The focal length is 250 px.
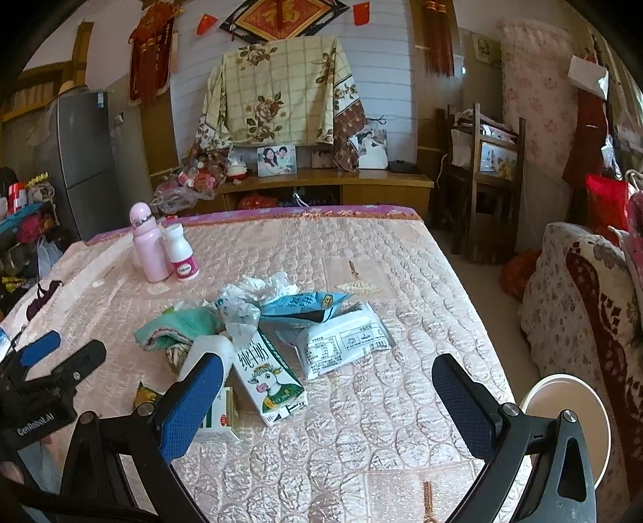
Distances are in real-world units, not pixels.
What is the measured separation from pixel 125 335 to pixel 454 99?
6.640 feet

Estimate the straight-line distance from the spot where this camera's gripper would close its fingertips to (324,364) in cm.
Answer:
13.4

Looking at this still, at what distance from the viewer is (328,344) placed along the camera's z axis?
26.6 cm

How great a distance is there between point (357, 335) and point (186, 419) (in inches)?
9.01

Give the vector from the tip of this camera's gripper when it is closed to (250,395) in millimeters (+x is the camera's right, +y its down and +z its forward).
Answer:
(-68, 65, 77)

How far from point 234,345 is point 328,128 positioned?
1.355 meters

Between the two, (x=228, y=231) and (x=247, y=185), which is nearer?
(x=228, y=231)

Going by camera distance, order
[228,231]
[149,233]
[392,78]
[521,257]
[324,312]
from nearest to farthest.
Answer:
1. [324,312]
2. [149,233]
3. [228,231]
4. [521,257]
5. [392,78]

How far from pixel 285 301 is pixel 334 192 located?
132.0 cm

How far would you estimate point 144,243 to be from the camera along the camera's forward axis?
1.277 ft

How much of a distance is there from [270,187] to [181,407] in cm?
145.9

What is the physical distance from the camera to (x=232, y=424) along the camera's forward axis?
0.192 metres

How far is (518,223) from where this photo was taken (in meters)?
1.100

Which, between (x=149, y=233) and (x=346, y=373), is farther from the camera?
(x=149, y=233)

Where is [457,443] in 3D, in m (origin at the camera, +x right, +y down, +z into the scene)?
(0.131, 0.153, 0.179)

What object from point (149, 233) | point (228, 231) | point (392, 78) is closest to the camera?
point (149, 233)

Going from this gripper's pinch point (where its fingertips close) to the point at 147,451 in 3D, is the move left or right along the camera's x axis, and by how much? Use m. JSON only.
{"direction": "left", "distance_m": 0.049}

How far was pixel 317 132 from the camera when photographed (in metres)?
1.312

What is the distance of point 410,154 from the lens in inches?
57.32

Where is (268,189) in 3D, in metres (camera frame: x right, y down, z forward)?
(-0.340, -0.596, 1.438)

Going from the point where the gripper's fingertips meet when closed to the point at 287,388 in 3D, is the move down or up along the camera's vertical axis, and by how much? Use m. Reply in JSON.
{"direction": "down", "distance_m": 0.057}

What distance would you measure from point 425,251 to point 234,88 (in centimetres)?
155.7

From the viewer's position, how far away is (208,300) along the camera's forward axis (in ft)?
1.253

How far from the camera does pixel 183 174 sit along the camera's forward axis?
1.343 m

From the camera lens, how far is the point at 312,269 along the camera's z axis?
17.64 inches

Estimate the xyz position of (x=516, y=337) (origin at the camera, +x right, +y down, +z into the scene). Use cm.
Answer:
(80.6, 21.7, 79.0)

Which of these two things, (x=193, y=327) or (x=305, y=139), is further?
(x=305, y=139)
